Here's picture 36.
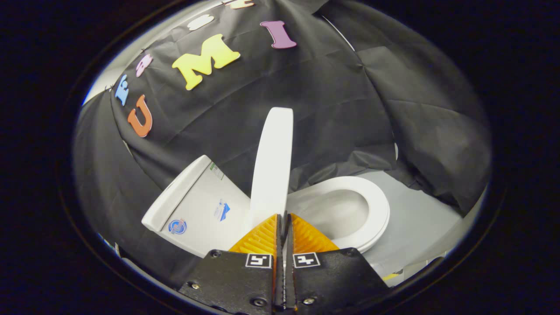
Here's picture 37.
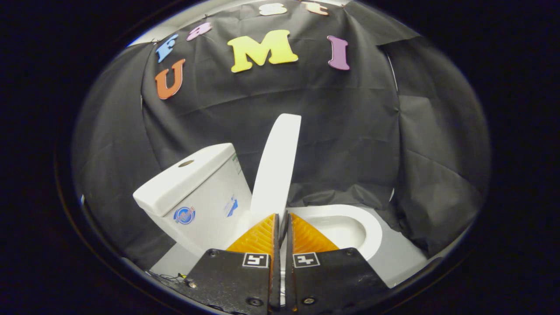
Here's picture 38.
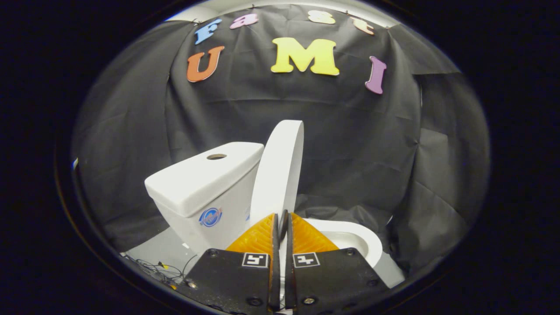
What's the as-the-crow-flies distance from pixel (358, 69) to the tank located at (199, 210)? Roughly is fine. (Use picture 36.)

Approx. 113 centimetres.

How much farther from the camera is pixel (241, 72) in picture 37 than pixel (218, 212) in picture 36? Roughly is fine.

30 centimetres.

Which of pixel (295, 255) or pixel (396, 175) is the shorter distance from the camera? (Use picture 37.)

Pixel (295, 255).

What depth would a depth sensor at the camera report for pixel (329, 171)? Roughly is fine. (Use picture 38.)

Approx. 97 centimetres.

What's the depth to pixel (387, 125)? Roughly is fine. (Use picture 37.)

Approx. 77 centimetres.

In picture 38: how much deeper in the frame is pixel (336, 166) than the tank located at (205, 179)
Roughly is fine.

Approx. 76 centimetres.

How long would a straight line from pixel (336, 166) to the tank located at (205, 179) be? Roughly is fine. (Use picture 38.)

Approx. 90 centimetres.

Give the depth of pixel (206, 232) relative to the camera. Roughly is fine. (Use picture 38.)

Approx. 17 centimetres.

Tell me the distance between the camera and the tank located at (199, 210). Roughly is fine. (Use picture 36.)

Approx. 31 centimetres.

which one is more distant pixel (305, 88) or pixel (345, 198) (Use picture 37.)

Pixel (345, 198).

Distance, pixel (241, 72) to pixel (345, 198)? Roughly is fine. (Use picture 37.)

Approx. 137 centimetres.

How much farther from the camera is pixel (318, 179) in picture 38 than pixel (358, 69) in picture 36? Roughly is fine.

39 centimetres.

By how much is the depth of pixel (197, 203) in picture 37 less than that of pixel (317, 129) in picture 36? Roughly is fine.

69 centimetres.

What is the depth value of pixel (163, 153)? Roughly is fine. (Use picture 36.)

Approx. 82 centimetres.

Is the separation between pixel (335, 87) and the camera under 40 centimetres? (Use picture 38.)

No.

